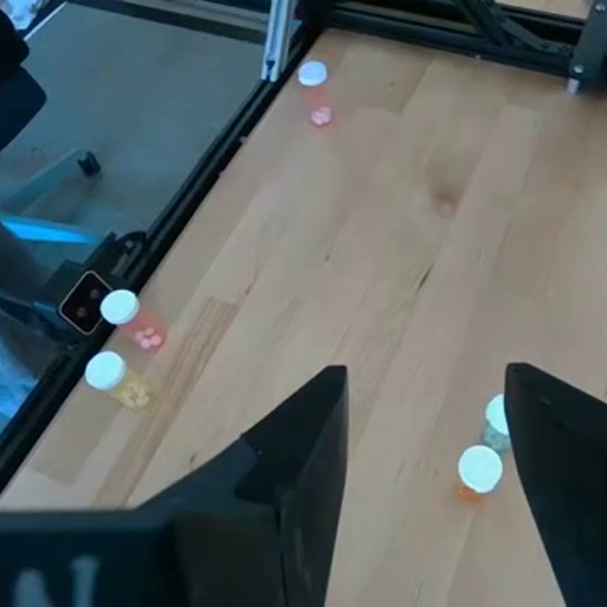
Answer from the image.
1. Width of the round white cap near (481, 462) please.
About 2.6 cm.
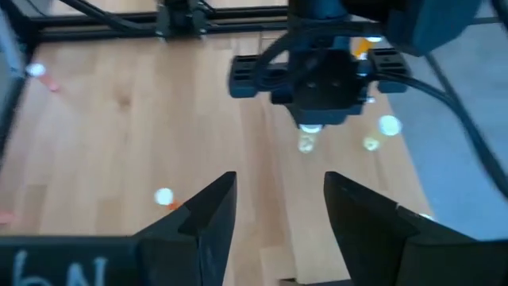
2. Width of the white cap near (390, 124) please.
About 2.8 cm.
